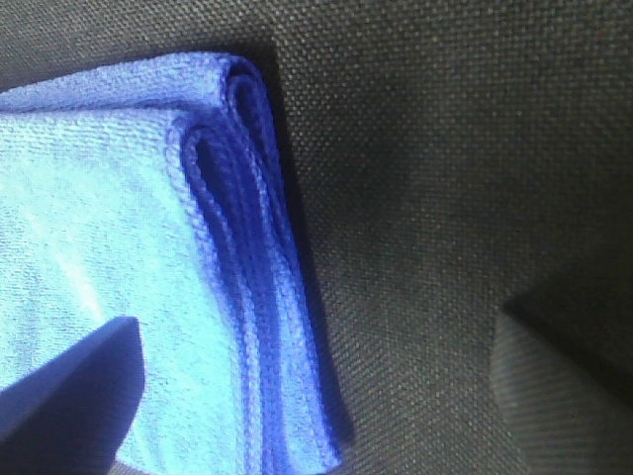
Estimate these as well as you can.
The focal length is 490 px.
> Compute the depth of the point at (342, 70) in camera coordinates. I need it in mm. Digits only.
110
> distance the point at (406, 262) and the point at (375, 150)
I need it in mm. Digits only.
28
> Give me the range from the camera to the point at (254, 350). I need it in mm. Digits only.
131
> depth of the point at (363, 165)
I need it in mm. Digits only.
116
> How far off is the point at (375, 150) from whoever took this picture in mm? Digits only.
113
> Estimate the real-world distance between the point at (160, 203) and the point at (222, 36). I need it in mm. Digits only.
43
> Please determine how far apart the point at (342, 70) and the point at (254, 350) are. I need it in mm. Digits only.
74
